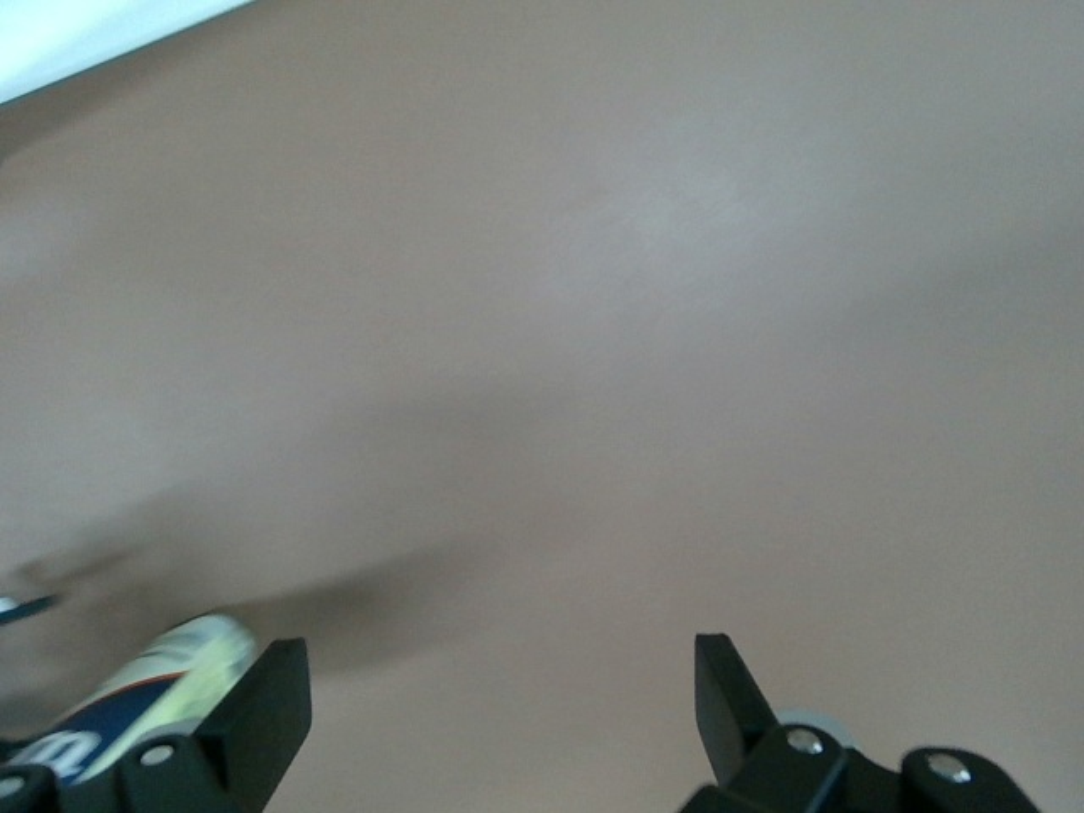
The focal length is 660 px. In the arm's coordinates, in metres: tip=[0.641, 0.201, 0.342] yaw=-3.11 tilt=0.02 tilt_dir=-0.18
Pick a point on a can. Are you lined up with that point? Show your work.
Can: at (163, 693)
Going straight down, the gripper lands at: (534, 436)
Gap right in the picture: about -0.227 m
Gap up in the picture: about -0.138 m
Picture right, in the arm's axes = (cos(yaw), sin(yaw)) = (cos(-3.11), sin(-3.11)) = (-1.000, -0.032)
Picture up, in the arm's axes = (-sin(yaw), cos(yaw)) = (0.032, -1.000)
Move = gap right * picture right + gap up * picture up = -0.227 * (-1.000, -0.032) + (-0.138) * (0.032, -1.000) = (0.223, 0.145) m
Goal = tip + move = (0.641, 0.201) + (0.223, 0.145) = (0.864, 0.346) m
Length of the move = sqrt(0.223^2 + 0.145^2) = 0.266 m
Lined up (within 0.02 m)? 0.266 >= 0.02, so no
